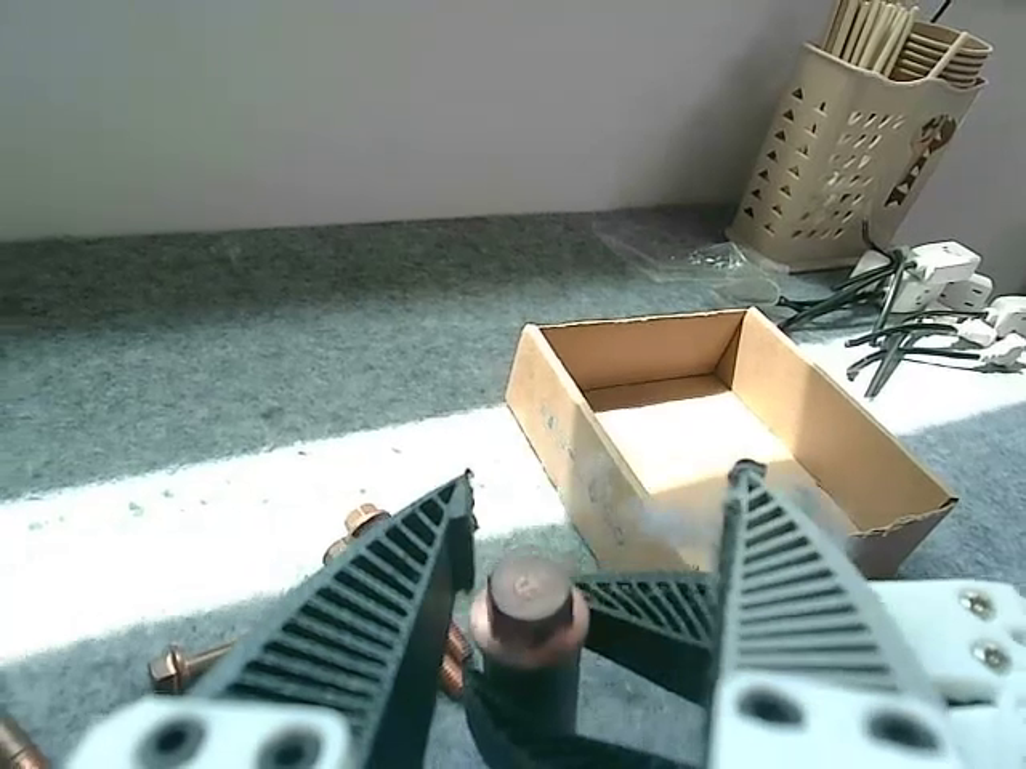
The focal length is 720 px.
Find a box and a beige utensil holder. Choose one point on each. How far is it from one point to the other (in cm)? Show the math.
Box: pixel (803, 409), depth ≈ 38.9 cm
Beige utensil holder: pixel (850, 136), depth ≈ 51.2 cm
Gap in the image plane ≈ 20.5 cm
Depth gap = 51.2 − 38.9 = 12.3 cm
Total distance = √(gap in the image plane² + depth gap²) = √(20.5² + 12.3²) = 23.9 cm
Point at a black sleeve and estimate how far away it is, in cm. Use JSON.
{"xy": [528, 694], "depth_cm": 12.5}
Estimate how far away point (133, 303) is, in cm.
39.0
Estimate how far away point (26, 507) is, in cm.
28.2
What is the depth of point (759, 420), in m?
0.418
